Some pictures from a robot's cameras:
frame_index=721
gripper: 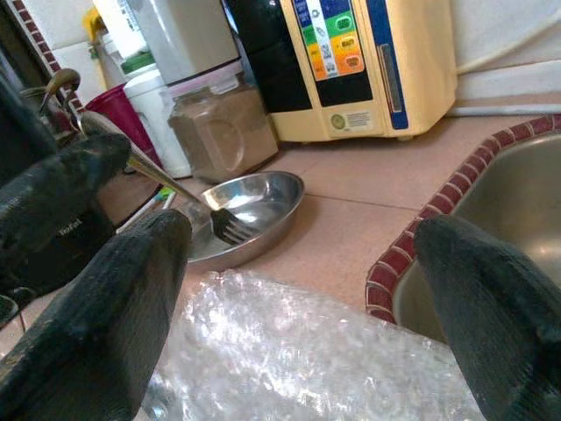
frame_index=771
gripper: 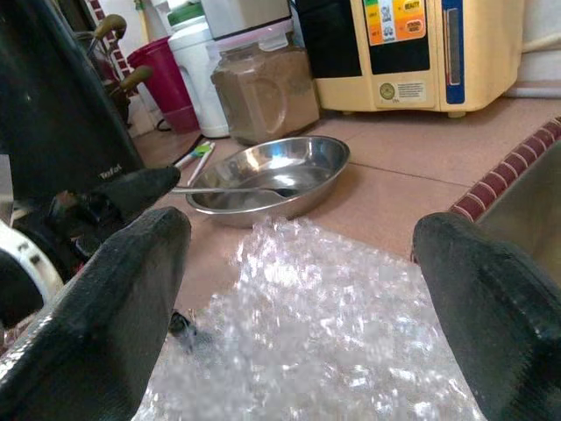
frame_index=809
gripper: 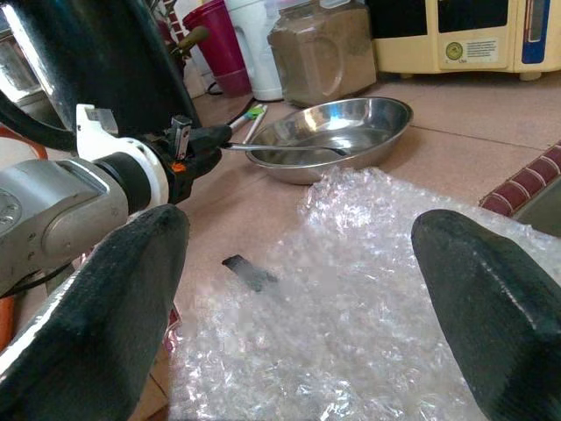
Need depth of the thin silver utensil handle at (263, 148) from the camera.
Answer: 347 mm
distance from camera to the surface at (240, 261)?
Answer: 248 mm
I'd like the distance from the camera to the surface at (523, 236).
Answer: 117 mm
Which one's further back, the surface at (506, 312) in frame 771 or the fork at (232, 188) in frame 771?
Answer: the fork at (232, 188) in frame 771
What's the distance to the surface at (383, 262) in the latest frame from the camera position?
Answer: 135 mm
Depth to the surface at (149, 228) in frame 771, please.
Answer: 79 mm
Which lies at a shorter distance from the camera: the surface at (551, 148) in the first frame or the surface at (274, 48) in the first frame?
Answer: the surface at (551, 148) in the first frame
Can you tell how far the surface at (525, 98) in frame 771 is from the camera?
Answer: 387 mm
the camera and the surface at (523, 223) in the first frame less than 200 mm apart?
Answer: nope
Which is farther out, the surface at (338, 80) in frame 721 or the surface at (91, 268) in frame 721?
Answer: the surface at (338, 80) in frame 721
